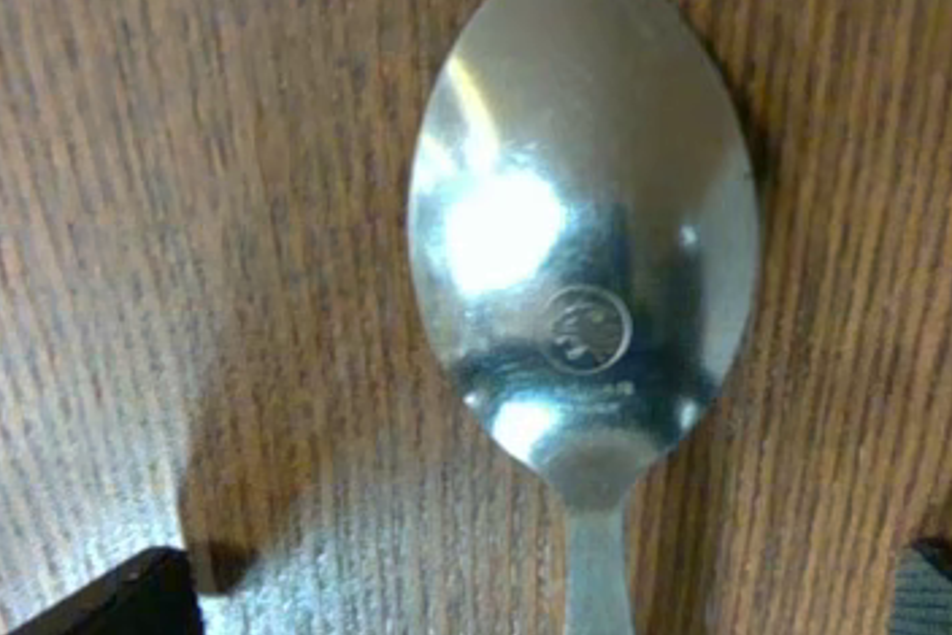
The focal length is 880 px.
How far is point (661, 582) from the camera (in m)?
0.10
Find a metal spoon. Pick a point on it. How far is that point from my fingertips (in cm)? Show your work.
Where the fingertips would meet: at (543, 590), depth ≈ 9.5 cm
Metal spoon: at (582, 174), depth ≈ 7.0 cm
Ahead = object depth - fingertip depth = 7.0 - 9.5 = -2.5 cm
Right of the fingertips ≈ 0.3 cm
Down from the fingertips ≈ -4.2 cm
Straight-line distance = √(ahead² + right² + down²) = √((-2.5)² + 0.3² + (-4.2)²) = 4.9 cm
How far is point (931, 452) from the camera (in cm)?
9.1
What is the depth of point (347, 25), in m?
0.08
